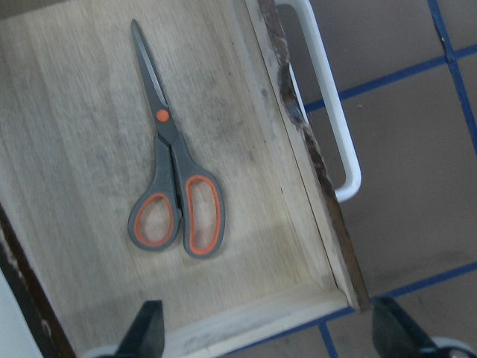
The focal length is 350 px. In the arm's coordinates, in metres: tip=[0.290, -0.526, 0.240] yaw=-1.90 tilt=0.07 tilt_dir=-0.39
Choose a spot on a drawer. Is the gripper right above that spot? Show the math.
Drawer: pixel (77, 126)
Where the gripper would land: (255, 242)
Offset right in the image: about -0.141 m
Offset up in the image: about 0.099 m
Image right, in the arm's axes = (cos(yaw), sin(yaw)) = (cos(-1.90), sin(-1.90)) = (-0.323, -0.946)
Image up, in the arm's axes = (-sin(yaw), cos(yaw)) = (0.946, -0.323)
Move = offset right * image right + offset up * image up = -0.141 * (-0.323, -0.946) + 0.099 * (0.946, -0.323) = (0.139, 0.101) m
New position = tip + move = (0.290, -0.526) + (0.139, 0.101) = (0.429, -0.425) m
Distance to move = sqrt(0.139^2 + 0.101^2) = 0.172 m
Lined up (within 0.02 m)? 0.172 >= 0.02, so no
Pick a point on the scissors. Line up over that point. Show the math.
Scissors: pixel (176, 173)
Where the gripper would land: (255, 242)
Offset right in the image: about -0.064 m
Offset up in the image: about 0.060 m
Image right, in the arm's axes = (cos(yaw), sin(yaw)) = (cos(-1.90), sin(-1.90)) = (-0.323, -0.946)
Image up, in the arm's axes = (-sin(yaw), cos(yaw)) = (0.946, -0.323)
Move = offset right * image right + offset up * image up = -0.064 * (-0.323, -0.946) + 0.060 * (0.946, -0.323) = (0.077, 0.041) m
New position = tip + move = (0.290, -0.526) + (0.077, 0.041) = (0.367, -0.485) m
Distance to move = sqrt(0.077^2 + 0.041^2) = 0.087 m
Lined up already (within 0.02 m)? 0.087 >= 0.02, so no
